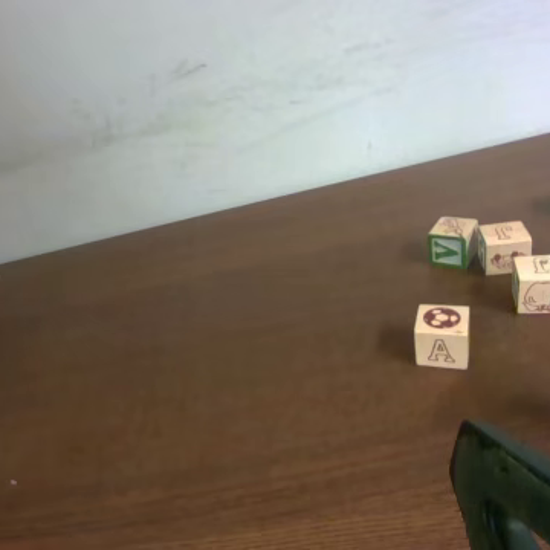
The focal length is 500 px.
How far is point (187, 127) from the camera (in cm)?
58.3
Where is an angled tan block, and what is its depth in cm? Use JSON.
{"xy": [503, 237], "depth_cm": 36.9}
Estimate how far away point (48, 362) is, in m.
0.444
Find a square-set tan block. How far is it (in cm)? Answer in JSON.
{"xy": [442, 330], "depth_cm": 30.5}
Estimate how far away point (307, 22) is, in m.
0.521
